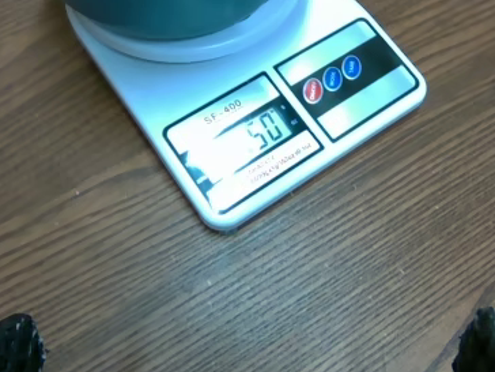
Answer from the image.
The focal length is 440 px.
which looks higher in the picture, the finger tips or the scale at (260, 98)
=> In the picture, the scale at (260, 98) appears higher than the finger tips.
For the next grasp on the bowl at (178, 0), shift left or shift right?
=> Left, as far as I can tell.
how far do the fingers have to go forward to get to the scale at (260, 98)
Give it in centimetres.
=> 16.7 centimetres forward.
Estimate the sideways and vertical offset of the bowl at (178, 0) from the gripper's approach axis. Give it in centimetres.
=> Move the gripper 3.3 centimetres left and 6.0 centimetres up.
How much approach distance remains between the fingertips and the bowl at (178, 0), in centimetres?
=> The bowl at (178, 0): 13.0 centimetres.
